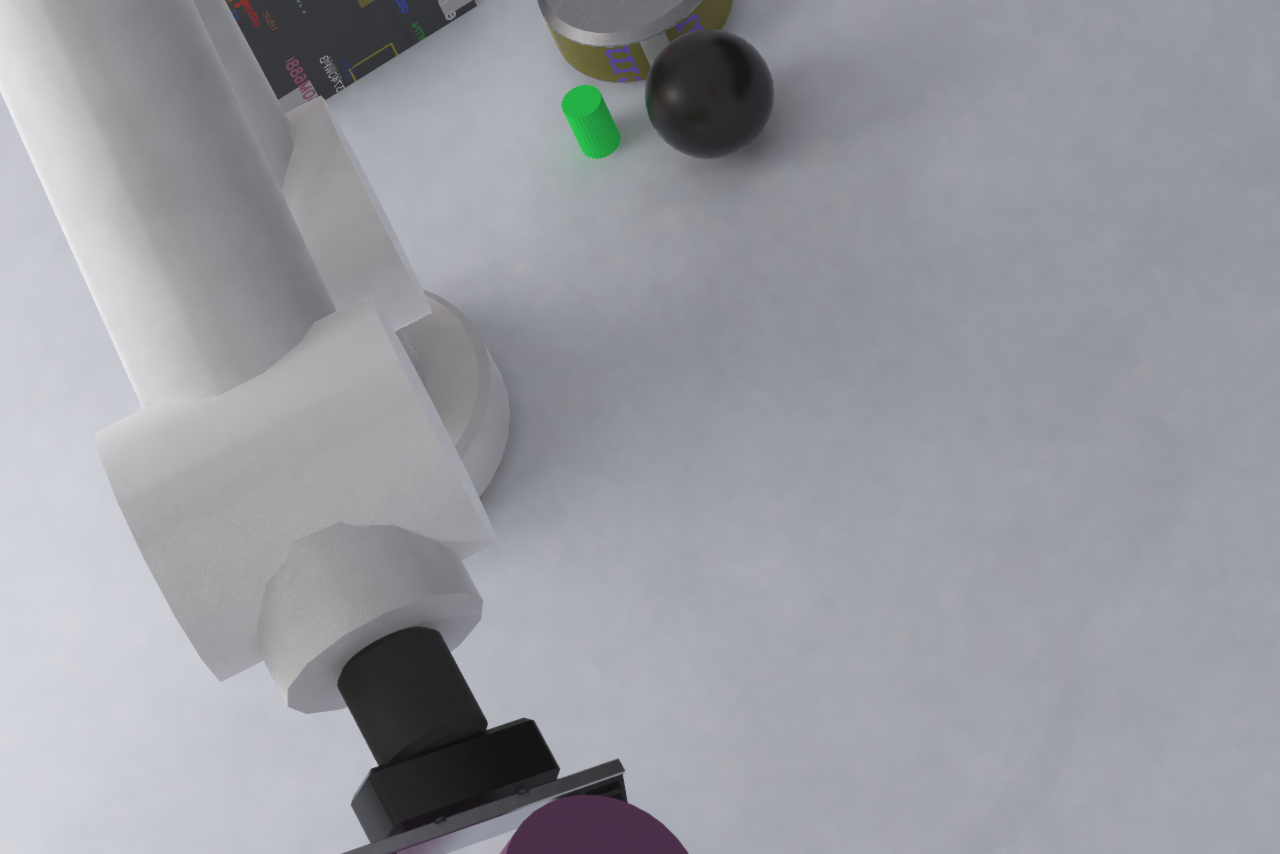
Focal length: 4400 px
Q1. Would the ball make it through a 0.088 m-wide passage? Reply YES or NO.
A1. YES

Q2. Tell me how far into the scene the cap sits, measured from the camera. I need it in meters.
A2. 1.94 m

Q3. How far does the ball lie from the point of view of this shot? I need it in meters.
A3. 1.89 m

